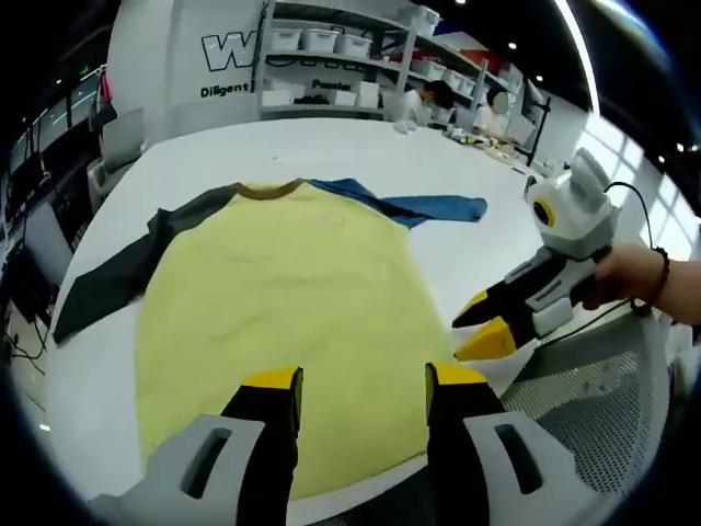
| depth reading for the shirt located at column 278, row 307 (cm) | 21.0 |
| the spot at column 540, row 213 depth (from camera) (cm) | 14.3 |
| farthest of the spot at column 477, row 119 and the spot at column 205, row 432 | spot at column 477, row 119 |
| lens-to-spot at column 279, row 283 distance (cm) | 23.1 |
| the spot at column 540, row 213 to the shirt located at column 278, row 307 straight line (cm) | 25.0 |
